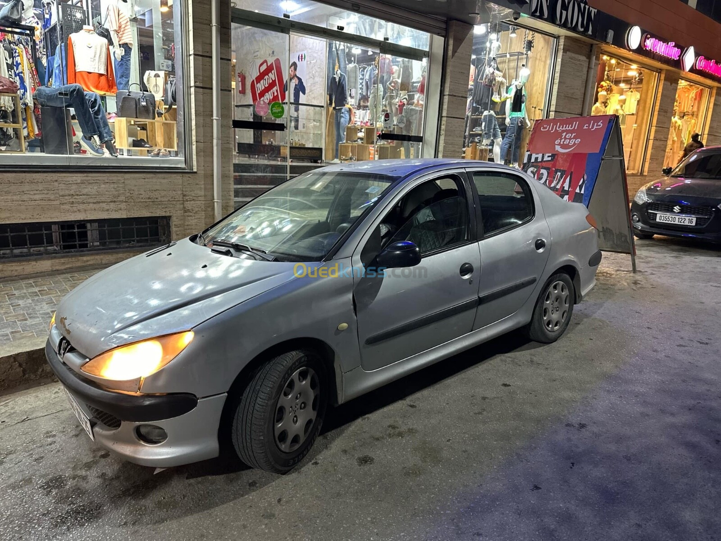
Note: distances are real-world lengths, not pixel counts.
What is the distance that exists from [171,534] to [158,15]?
631 centimetres

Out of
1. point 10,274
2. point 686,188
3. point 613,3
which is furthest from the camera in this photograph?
point 613,3

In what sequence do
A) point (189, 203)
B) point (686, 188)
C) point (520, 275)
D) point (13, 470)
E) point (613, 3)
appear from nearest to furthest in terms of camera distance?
point (13, 470) → point (520, 275) → point (189, 203) → point (686, 188) → point (613, 3)

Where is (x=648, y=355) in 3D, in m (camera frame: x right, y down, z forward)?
(2.38, 0.71, 4.26)

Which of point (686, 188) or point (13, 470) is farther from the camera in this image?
point (686, 188)

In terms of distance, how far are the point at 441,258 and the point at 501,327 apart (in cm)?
96

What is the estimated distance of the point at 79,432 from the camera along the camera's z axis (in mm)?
3016

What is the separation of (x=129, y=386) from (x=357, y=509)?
1.17 meters

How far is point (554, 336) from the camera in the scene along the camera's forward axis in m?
4.38

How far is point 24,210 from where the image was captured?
543cm

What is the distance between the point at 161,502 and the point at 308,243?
1500 mm

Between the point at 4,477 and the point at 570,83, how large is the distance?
1256 cm

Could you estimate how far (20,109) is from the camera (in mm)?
5773

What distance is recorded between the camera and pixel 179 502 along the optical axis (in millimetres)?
2432

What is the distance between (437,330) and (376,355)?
1.73 feet

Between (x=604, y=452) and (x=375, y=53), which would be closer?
(x=604, y=452)

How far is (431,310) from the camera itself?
317 centimetres

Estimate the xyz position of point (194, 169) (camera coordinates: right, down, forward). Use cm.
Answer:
(-210, -128, 652)

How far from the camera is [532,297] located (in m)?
4.03

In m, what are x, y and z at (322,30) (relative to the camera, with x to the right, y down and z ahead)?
(-0.60, -3.81, 8.17)

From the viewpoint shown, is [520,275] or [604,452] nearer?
[604,452]

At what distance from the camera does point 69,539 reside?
2.20 m

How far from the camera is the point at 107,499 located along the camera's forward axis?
244 cm
